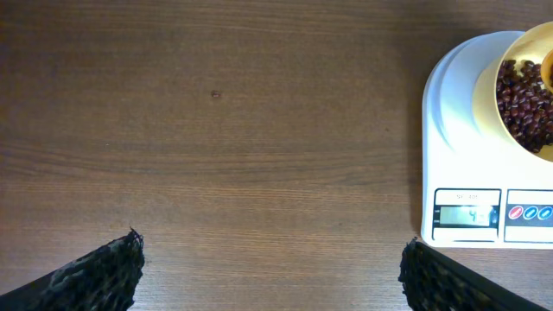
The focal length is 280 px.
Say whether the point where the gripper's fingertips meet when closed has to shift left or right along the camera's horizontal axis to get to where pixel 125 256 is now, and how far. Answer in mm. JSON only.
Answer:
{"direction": "left", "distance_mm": 46}

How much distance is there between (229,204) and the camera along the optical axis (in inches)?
12.17

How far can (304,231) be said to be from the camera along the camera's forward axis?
0.31 metres

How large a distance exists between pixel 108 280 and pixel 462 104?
0.31 meters

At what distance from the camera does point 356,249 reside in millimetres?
305

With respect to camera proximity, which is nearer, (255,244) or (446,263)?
(446,263)

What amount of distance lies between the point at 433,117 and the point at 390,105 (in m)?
0.05

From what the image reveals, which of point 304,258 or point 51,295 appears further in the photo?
point 304,258

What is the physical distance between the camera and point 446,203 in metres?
0.29

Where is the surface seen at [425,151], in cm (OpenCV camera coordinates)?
(15.6, -0.5, 29.3)

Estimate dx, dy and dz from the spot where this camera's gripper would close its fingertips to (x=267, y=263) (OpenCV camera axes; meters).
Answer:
(-0.010, 0.083, 0.210)

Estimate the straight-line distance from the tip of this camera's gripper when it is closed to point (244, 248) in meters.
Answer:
0.22

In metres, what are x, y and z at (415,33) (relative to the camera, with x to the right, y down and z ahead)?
(0.157, -0.140, 0.318)

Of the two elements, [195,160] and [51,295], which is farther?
[195,160]

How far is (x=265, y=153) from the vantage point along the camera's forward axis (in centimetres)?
31.2

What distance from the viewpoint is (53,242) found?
309 mm

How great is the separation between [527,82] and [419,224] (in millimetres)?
170

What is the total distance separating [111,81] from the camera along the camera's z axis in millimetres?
319

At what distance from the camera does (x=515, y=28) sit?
0.32 metres

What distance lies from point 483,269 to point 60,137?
1.615ft

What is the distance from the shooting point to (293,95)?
31.5 cm

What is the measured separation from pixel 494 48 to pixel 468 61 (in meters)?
0.03

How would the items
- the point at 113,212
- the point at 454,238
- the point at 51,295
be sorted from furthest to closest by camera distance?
1. the point at 113,212
2. the point at 454,238
3. the point at 51,295

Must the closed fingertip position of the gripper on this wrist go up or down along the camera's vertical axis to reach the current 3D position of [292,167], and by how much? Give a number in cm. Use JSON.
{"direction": "up", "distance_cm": 2.2}

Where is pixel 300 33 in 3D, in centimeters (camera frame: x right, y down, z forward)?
(2.6, -14.0, 31.9)

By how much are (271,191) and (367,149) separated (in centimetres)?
11.6

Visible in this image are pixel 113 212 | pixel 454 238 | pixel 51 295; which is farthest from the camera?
pixel 113 212
